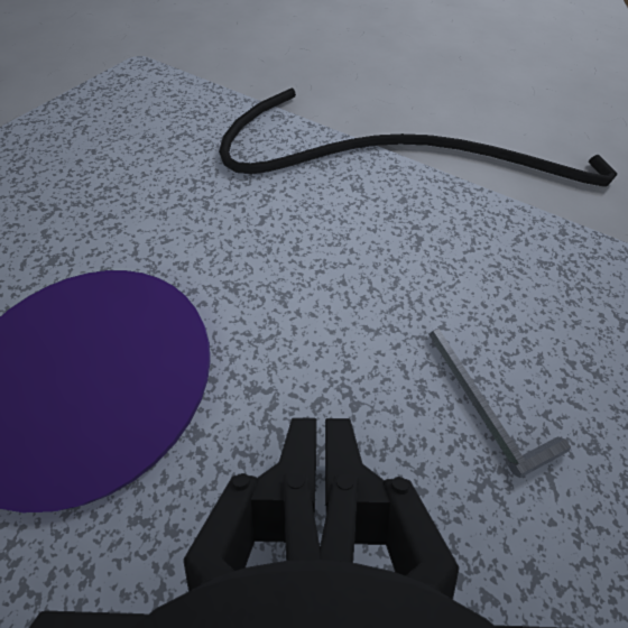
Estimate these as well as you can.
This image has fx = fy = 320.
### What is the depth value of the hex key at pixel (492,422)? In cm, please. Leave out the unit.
13.1

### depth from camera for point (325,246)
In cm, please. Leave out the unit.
17.9

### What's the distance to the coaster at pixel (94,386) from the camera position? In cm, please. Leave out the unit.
13.3

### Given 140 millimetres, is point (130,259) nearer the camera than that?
No

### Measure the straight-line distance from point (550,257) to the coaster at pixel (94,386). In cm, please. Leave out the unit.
23.8

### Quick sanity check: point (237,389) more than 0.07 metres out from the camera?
Yes

